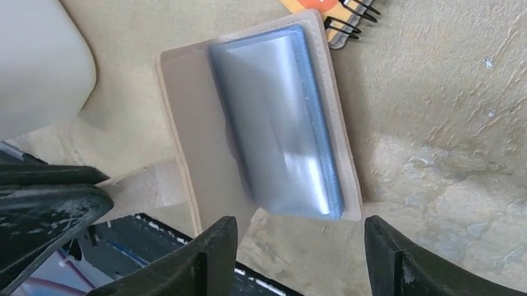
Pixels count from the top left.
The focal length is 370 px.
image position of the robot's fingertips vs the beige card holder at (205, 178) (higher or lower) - lower
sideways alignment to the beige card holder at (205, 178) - 4 centimeters left
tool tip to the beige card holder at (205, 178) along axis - 3 centimeters
